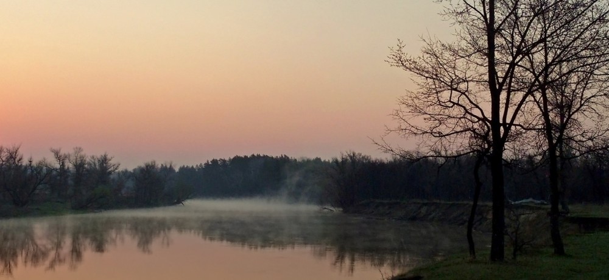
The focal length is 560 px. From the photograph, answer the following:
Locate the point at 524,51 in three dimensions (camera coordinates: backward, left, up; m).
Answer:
(-12.41, -4.84, 1.95)

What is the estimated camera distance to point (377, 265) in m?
22.0

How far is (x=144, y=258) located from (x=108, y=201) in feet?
179

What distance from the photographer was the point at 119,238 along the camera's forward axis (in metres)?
34.1

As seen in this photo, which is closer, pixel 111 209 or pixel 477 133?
pixel 477 133

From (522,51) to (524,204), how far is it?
28.4 meters

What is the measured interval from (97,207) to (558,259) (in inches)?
2689

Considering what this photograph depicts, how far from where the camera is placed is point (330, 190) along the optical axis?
77062 mm

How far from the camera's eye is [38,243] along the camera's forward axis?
104ft

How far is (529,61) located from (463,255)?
621 centimetres

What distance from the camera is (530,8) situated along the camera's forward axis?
12367 mm

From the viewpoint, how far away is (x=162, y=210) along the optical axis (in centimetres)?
7981

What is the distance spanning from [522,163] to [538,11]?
586 centimetres

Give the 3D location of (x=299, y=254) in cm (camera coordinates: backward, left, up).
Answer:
(-2561, 21, -521)

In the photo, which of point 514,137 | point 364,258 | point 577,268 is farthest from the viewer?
point 364,258

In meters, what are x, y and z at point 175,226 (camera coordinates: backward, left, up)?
(-45.41, 10.44, -6.93)

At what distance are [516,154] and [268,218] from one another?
43077mm

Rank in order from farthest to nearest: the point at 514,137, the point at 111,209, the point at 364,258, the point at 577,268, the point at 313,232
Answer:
1. the point at 111,209
2. the point at 313,232
3. the point at 364,258
4. the point at 514,137
5. the point at 577,268

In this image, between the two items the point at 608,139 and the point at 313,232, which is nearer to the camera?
the point at 608,139

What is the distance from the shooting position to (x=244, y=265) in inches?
885

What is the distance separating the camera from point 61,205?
219 ft

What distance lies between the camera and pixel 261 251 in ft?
89.1

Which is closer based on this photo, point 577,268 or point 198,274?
point 577,268
